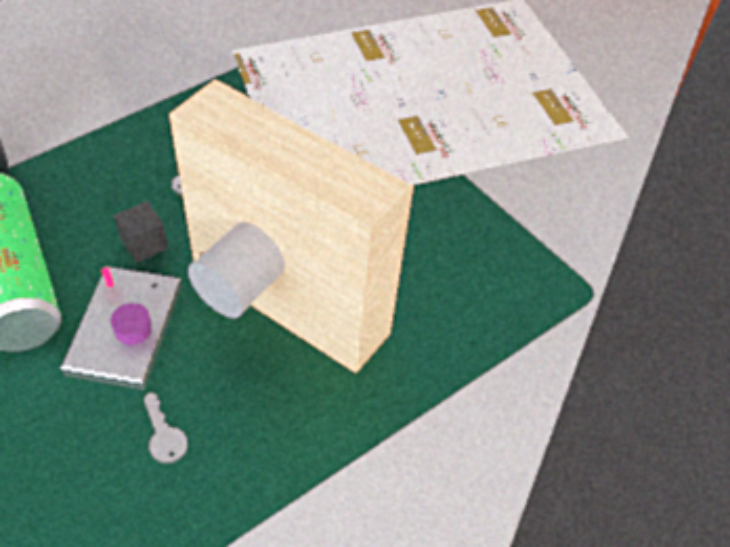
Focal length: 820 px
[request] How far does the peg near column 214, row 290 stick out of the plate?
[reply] About 0.044m
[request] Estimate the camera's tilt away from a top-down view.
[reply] About 39 degrees
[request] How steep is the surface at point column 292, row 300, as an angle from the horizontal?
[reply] About 90 degrees
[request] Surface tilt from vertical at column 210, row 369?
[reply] About 90 degrees
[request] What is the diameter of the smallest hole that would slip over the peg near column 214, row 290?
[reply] About 0.044m
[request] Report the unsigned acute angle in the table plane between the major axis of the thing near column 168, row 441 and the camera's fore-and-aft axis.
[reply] About 39 degrees
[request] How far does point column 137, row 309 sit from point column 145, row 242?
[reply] About 0.066m
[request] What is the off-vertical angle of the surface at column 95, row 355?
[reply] About 90 degrees
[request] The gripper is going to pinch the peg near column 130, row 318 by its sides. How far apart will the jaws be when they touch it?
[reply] About 0.027m
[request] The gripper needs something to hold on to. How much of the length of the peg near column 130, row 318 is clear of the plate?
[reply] About 0.012m
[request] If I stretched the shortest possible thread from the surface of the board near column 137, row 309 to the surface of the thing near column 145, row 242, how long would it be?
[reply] About 0.016m
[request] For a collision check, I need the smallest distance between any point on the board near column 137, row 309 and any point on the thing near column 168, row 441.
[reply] About 0.006m
